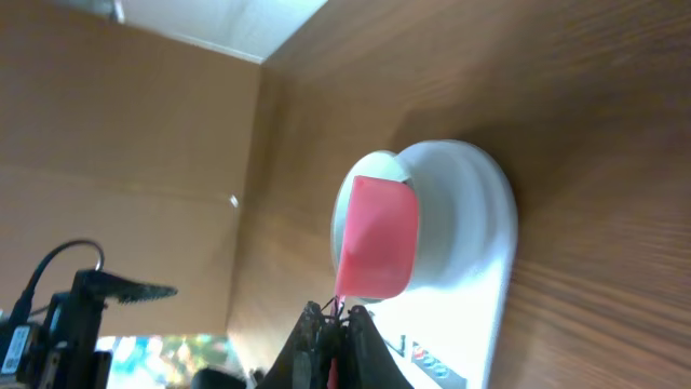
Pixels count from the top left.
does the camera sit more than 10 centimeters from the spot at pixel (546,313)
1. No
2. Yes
2. Yes

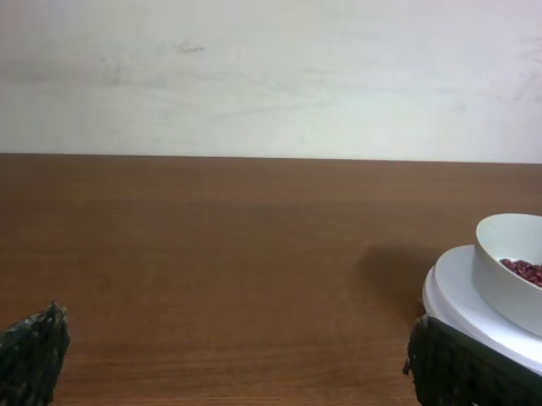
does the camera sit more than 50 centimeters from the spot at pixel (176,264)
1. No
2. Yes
1. No

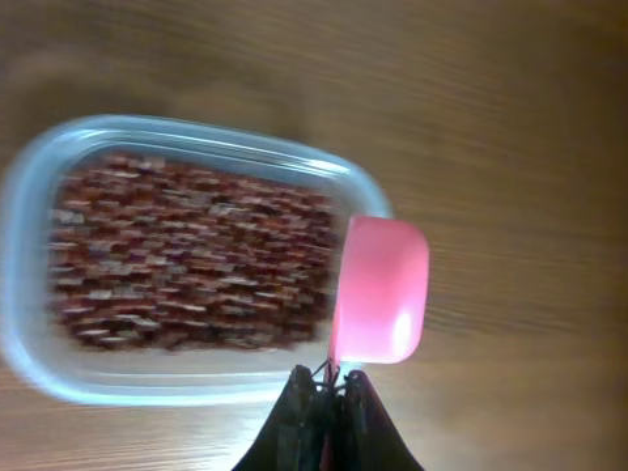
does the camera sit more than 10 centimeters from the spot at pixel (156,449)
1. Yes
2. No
1. Yes

